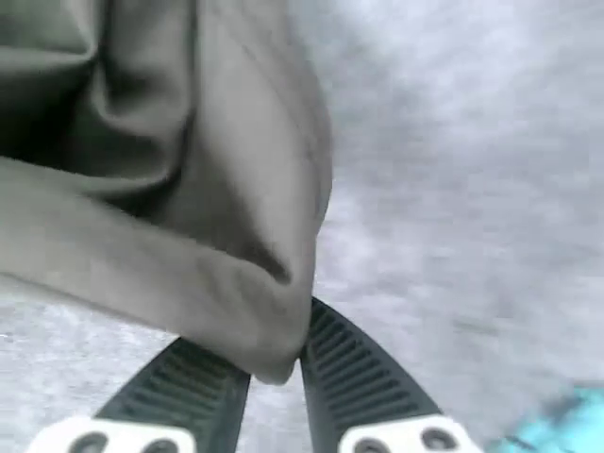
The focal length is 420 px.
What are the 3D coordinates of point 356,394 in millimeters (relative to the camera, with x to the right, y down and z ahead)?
(9, 35, 89)

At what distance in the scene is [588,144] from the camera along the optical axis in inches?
7.17

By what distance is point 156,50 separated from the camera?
15.4cm

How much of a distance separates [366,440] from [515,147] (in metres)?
0.15

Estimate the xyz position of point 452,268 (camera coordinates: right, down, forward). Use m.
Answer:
(0.067, 0.020, 0.203)

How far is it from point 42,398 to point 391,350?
0.18 metres

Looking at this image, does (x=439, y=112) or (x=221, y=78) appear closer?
(x=221, y=78)

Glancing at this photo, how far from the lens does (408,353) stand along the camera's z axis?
22.0 centimetres

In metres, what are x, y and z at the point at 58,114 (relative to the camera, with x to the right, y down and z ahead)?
(-0.097, -0.043, 0.164)

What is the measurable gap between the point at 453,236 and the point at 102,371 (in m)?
0.18

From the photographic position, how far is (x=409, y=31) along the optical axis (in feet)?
0.53

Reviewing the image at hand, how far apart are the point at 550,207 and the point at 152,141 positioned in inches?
6.80

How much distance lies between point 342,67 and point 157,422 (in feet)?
0.45

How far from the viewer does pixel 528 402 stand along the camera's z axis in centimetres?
23.6

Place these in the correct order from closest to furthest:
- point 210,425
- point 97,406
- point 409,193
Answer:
point 210,425 → point 409,193 → point 97,406

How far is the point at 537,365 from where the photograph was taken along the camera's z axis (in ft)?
0.74

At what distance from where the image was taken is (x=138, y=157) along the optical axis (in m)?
0.17

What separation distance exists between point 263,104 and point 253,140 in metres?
0.01

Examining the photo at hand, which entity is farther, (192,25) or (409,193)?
(409,193)

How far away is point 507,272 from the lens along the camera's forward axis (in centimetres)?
20.5

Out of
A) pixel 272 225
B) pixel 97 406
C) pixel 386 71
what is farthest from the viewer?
pixel 97 406

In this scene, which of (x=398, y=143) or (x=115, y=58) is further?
(x=398, y=143)

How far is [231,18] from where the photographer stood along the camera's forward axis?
151mm
